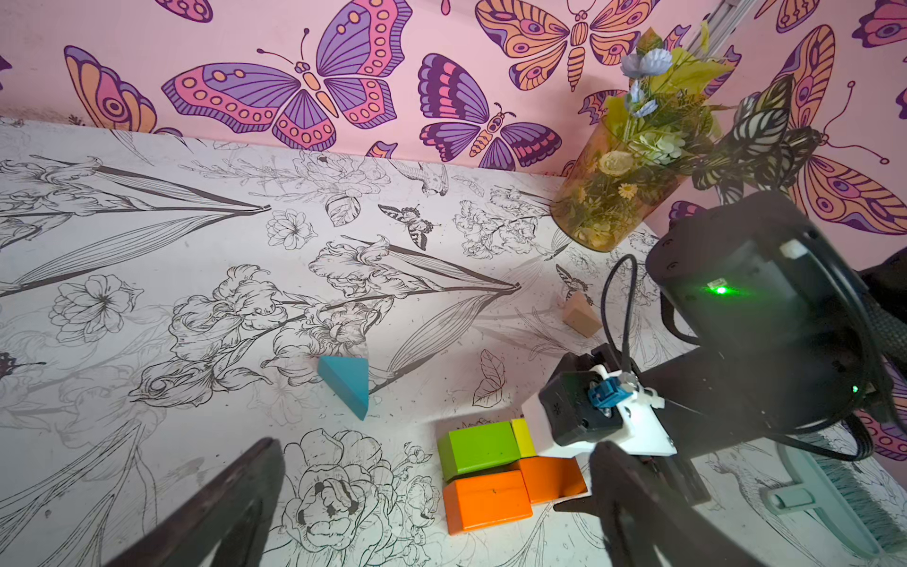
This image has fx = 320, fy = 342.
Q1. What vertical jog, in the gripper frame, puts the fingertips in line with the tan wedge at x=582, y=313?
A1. The gripper should go 140 millimetres down.

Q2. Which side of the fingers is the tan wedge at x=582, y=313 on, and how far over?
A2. Maybe 189 millimetres right.

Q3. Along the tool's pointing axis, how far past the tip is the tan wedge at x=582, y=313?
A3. Estimated 291 millimetres.

